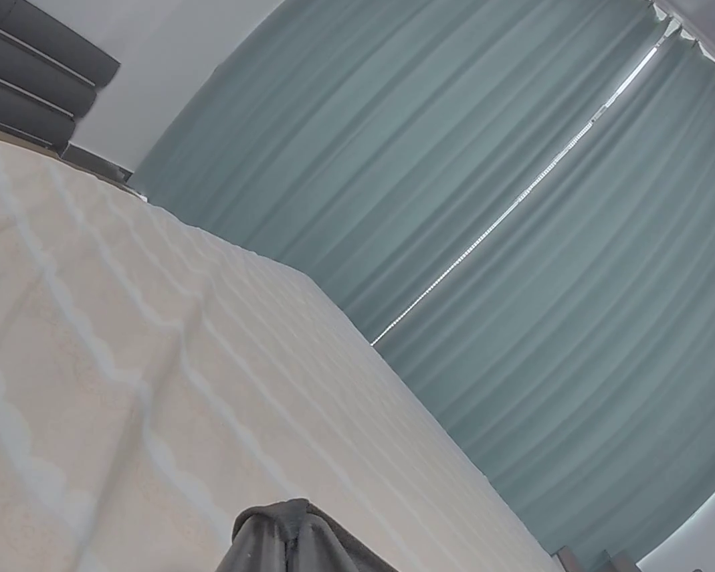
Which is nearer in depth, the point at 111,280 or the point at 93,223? The point at 111,280 is nearer.
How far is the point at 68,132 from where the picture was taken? It's 1.3 m away.
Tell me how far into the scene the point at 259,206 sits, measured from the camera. Estimated at 1.6 m.
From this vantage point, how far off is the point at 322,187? Depth: 1.6 m.
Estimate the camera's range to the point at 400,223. Roughly 1.5 m.
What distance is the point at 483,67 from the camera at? The depth is 1.5 m.
